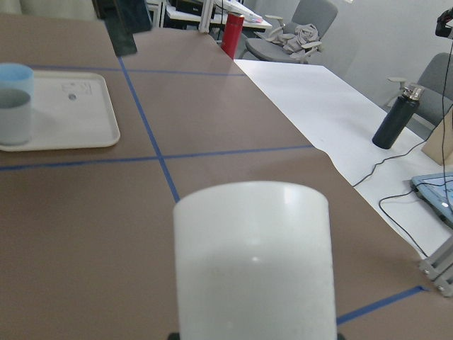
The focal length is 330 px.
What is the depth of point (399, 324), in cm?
50.1
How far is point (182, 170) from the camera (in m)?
0.605
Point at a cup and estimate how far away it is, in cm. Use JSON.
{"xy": [15, 100], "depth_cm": 53.7}
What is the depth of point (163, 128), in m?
0.677
